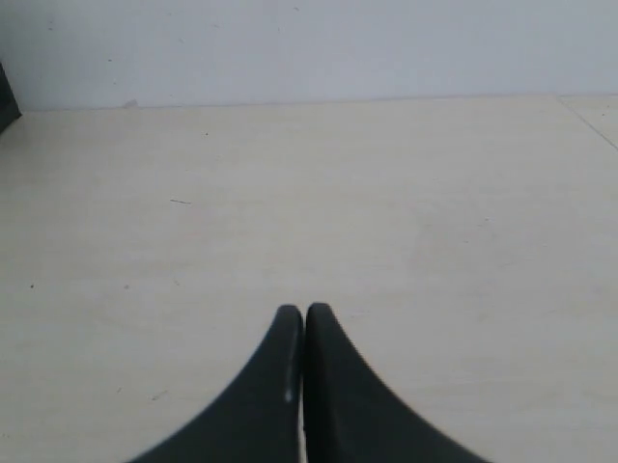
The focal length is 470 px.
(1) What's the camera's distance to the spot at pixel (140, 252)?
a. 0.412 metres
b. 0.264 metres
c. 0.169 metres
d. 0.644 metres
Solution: a.
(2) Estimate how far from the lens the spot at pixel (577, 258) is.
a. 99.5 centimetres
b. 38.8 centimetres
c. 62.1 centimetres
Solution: b.
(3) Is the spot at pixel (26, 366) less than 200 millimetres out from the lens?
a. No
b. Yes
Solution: a.
